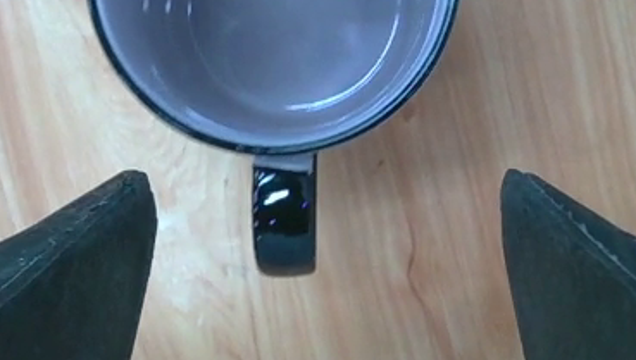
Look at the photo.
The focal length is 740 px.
Prompt: Camera distance of point (131,6)? Reply in plain English.
Response: Point (131,6) sits about 182 millimeters away.

Prompt: I'd like the distance from the camera to point (54,88). Reply in plain English.
Response: Roughly 260 millimeters from the viewpoint.

Prompt: From this vantage point, how far off is point (485,152)? Reply in plain English.
Response: It's roughly 259 millimeters from the lens.

